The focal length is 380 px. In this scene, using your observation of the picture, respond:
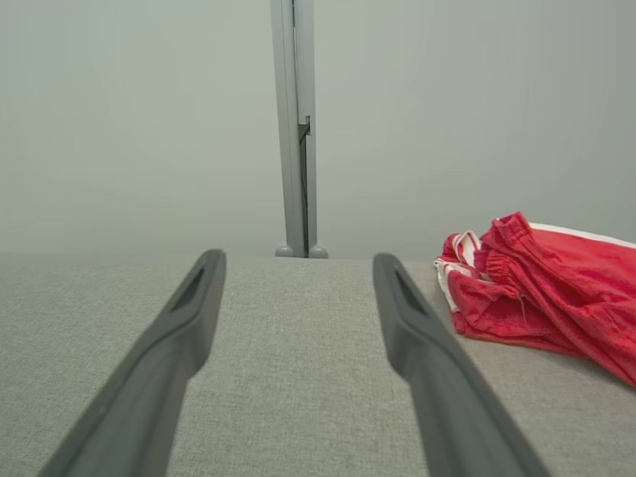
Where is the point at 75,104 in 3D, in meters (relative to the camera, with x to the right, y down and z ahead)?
(-0.476, -0.263, 0.710)

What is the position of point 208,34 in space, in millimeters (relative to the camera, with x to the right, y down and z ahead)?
(-188, -349, 633)

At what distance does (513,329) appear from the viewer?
0.31 meters

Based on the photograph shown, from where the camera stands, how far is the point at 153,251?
836 millimetres

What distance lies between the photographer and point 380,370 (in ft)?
0.94

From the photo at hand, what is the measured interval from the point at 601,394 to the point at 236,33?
67.5 centimetres

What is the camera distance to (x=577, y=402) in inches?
10.28

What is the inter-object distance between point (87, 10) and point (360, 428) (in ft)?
2.59

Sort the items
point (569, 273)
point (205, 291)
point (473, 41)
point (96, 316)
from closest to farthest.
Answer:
point (205, 291) → point (569, 273) → point (96, 316) → point (473, 41)

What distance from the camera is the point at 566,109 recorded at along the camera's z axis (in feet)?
2.04

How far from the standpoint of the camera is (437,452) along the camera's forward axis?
6.6 centimetres

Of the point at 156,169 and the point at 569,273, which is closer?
the point at 569,273

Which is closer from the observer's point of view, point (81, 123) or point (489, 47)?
point (489, 47)

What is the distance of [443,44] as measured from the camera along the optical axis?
604 millimetres

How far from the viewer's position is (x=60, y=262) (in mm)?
485

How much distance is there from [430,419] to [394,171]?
2.166 ft

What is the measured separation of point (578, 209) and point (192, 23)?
75.6 cm

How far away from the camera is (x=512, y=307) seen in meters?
0.31

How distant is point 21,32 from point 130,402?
897 millimetres

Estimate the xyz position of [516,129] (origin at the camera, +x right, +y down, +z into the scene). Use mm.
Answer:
(336, -184, 646)

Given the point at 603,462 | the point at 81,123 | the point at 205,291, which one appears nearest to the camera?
the point at 205,291

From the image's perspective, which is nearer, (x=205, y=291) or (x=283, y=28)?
(x=205, y=291)

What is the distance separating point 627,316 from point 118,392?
32.7 centimetres
